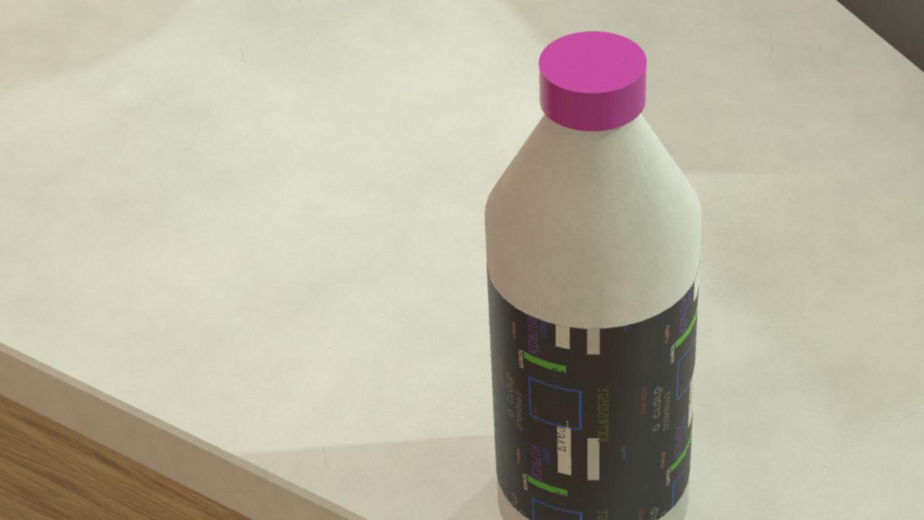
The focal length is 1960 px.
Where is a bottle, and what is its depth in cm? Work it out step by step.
Location: (593, 299)
Edges: (486, 275), (699, 275)
Size in pixels = 699 - 486 = 213 px
Physical size ≈ 6.3 cm
Distance from the camera = focal length × physical size / size in pixels = 1960 × 6.3 / 213 = 58.0 cm
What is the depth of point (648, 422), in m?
0.60
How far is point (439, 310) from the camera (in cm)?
73.2
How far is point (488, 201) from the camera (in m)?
0.58
